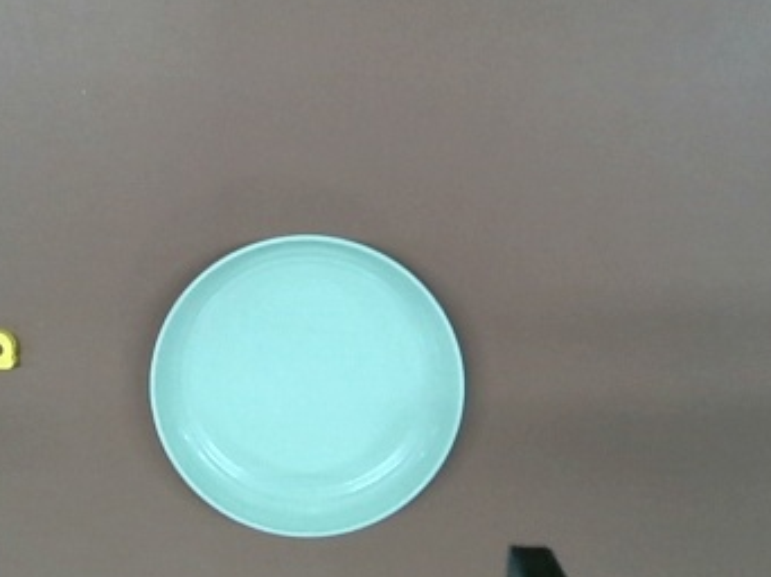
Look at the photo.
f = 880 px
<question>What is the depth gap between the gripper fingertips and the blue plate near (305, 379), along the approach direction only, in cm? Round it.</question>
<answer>Around 40 centimeters forward.</answer>
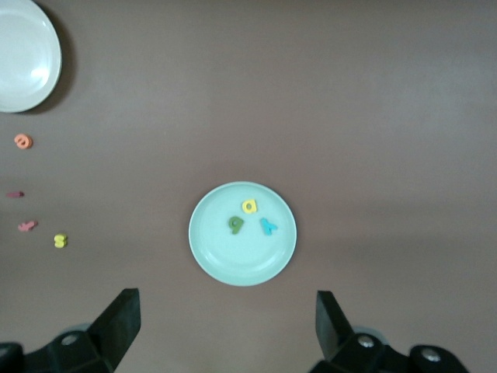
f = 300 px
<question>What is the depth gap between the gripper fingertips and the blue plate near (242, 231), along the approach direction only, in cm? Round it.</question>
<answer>Around 40 centimeters forward.</answer>
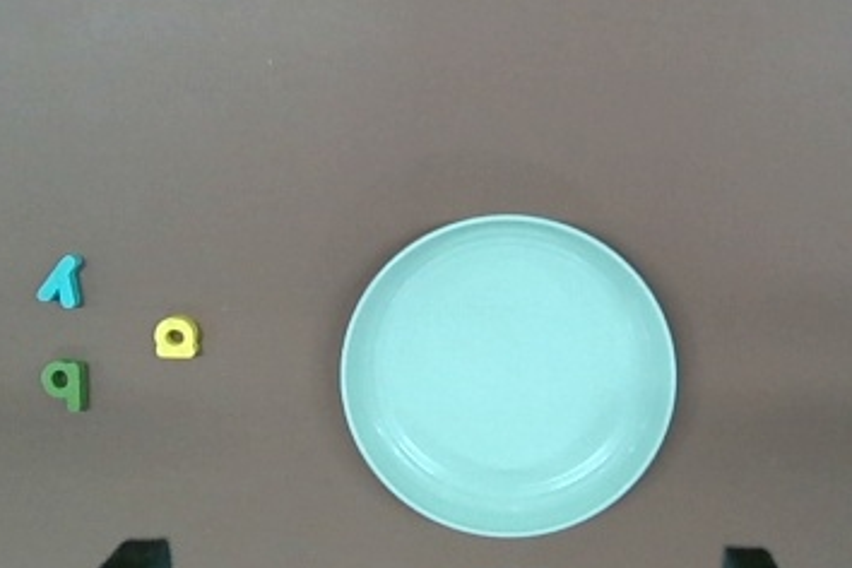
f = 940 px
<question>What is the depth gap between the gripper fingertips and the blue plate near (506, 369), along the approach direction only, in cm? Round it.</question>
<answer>Around 40 centimeters forward.</answer>
